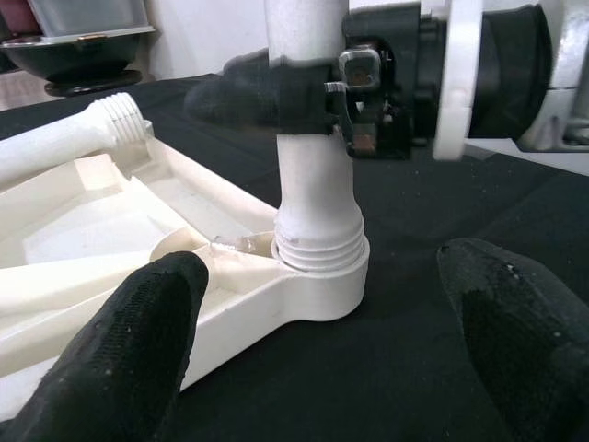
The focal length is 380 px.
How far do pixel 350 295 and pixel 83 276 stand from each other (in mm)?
140

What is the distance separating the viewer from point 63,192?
31.8cm

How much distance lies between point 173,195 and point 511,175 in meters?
0.314

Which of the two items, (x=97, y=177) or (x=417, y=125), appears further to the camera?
(x=97, y=177)

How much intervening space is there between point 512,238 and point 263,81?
0.219 m

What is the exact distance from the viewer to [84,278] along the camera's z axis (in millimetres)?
196

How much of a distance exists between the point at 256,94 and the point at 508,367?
0.373 ft

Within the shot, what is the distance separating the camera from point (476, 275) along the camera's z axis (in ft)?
0.266

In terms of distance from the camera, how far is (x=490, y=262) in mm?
80

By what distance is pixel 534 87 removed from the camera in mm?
113

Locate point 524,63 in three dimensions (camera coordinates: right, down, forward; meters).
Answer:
(0.068, -0.049, 0.112)

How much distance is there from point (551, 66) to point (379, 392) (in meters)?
0.141

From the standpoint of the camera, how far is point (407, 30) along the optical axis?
4.44 inches

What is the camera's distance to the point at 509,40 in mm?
113

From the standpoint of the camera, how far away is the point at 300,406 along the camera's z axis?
165mm

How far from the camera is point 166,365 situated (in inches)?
2.81

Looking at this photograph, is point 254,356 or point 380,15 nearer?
point 380,15

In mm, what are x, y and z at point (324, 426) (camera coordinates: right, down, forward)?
(12, 85, 157)

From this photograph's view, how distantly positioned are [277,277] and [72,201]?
0.228 metres

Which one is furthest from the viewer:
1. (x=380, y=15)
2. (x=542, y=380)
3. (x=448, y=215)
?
(x=448, y=215)

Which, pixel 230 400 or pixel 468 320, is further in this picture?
pixel 230 400

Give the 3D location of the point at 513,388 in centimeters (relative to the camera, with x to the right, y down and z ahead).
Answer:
(4.0, 3.0, 7.0)

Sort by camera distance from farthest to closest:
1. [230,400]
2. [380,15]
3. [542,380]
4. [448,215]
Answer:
[448,215] → [230,400] → [380,15] → [542,380]
